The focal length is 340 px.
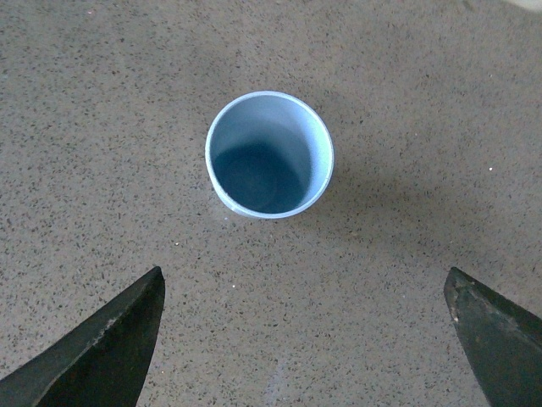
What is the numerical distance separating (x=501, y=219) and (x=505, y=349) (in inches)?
13.14

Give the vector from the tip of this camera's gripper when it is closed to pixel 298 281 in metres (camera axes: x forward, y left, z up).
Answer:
(0.198, -0.016, -0.043)

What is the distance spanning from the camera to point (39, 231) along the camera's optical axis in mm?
265

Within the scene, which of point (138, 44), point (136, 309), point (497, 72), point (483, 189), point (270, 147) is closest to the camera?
point (136, 309)

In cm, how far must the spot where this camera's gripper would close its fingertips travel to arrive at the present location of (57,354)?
6.3

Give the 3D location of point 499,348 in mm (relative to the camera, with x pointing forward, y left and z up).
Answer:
(79, -54, -33)

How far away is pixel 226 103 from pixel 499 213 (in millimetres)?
302

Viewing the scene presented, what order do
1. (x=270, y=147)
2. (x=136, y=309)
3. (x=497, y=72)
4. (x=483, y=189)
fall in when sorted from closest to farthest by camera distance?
(x=136, y=309) → (x=270, y=147) → (x=483, y=189) → (x=497, y=72)

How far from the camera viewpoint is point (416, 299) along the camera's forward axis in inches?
12.57

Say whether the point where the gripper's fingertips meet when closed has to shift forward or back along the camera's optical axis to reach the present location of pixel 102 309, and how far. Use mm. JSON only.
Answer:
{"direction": "back", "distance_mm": 22}

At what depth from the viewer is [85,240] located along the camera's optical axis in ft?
0.887

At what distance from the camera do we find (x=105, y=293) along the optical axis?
0.878 feet

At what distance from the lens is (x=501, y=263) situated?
344 mm

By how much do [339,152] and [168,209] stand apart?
168 millimetres

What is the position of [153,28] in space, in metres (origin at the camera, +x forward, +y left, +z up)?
(0.307, 0.107, 0.165)

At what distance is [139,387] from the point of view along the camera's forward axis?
86 mm

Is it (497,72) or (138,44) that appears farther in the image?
(497,72)

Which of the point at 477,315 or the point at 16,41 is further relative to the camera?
the point at 16,41

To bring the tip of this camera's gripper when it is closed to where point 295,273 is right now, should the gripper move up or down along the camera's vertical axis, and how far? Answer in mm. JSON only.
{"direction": "down", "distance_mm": 36}

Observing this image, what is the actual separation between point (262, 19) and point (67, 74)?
185 mm

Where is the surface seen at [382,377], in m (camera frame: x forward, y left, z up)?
(0.300, -0.100, -0.151)

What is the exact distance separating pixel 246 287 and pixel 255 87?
183mm

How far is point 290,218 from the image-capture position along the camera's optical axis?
307mm

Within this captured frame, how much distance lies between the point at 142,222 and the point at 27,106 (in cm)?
13.4

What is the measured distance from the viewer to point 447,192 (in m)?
0.344

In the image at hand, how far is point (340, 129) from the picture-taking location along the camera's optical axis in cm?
33.1
